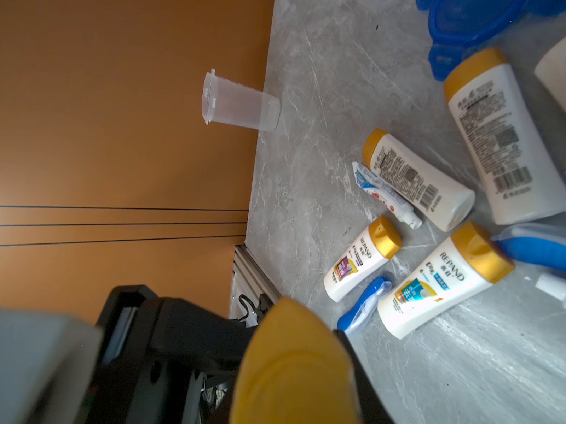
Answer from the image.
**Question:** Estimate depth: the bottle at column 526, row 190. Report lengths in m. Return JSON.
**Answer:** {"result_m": 0.149}

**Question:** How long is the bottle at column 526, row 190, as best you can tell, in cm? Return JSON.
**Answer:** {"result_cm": 11.9}

